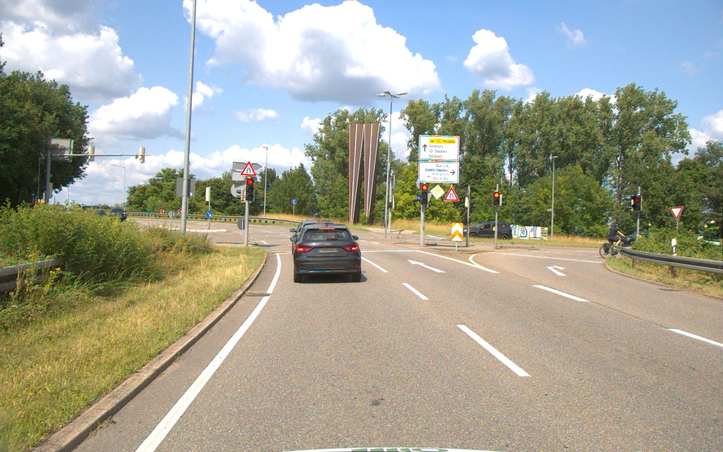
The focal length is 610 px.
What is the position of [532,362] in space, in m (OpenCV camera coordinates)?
(1.85, 1.49, 6.79)

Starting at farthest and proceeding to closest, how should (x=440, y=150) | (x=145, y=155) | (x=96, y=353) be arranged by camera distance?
1. (x=145, y=155)
2. (x=440, y=150)
3. (x=96, y=353)

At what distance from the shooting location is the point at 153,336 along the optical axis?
7.22 metres

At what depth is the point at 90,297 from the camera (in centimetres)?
919

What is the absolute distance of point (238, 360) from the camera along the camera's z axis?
6761 millimetres

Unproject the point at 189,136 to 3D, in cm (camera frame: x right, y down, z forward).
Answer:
(-586, -269, 2000)

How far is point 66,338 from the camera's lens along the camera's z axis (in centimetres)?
688

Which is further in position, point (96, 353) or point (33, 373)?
point (96, 353)

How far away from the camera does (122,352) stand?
6.50 m

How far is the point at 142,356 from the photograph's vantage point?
632cm

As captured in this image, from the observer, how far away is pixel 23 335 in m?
6.71

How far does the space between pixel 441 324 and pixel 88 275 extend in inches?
214

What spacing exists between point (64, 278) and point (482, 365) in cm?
597

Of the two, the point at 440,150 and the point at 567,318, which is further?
the point at 440,150

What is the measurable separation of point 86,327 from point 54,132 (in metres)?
41.4

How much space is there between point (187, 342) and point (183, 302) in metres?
2.66

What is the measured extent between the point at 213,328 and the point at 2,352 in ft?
9.81

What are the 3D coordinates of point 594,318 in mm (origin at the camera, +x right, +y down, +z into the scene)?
(3729, 1511, 9974)

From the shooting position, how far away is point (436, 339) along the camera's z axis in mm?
7945

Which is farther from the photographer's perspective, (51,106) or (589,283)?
(51,106)

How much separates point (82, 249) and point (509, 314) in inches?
272

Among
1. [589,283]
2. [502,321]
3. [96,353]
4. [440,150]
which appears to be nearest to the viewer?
[96,353]

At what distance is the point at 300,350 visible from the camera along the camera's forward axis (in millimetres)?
7240
